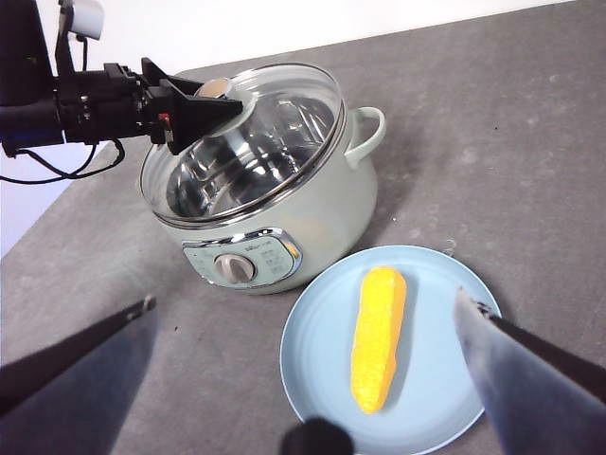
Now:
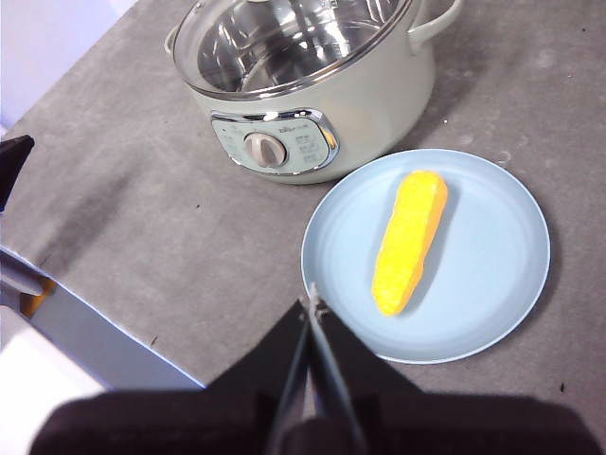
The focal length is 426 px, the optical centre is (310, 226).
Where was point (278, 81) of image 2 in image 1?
[242, 202]
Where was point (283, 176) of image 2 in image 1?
[255, 289]
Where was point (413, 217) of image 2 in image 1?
[378, 312]
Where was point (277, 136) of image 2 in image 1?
[245, 255]
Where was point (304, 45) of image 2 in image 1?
[261, 169]
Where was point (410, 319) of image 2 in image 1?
[393, 412]
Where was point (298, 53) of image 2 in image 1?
[257, 176]
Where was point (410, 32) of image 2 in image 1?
[347, 154]
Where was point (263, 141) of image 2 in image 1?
[232, 261]
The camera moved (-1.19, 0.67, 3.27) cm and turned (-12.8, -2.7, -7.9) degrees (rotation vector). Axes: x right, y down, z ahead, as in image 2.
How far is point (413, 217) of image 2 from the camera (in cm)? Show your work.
Same point in image 1: (378, 312)
Lens distortion: small
With the camera's turn undone = (378, 312) rotated by (12.8, 2.7, 7.9) degrees = (391, 226)
Disparity in x = 391 - 413 = -22 px
Pixels from centre = 391 - 310 = 81 px
Depth = (focal length · move right - pixels from centre · move ahead) / disparity = (426 · (-1.19) - 81 · 3.27) / (-22) = (-506.94 - 264.87) / (-22) = -771.81 / (-22) = 35.1 cm
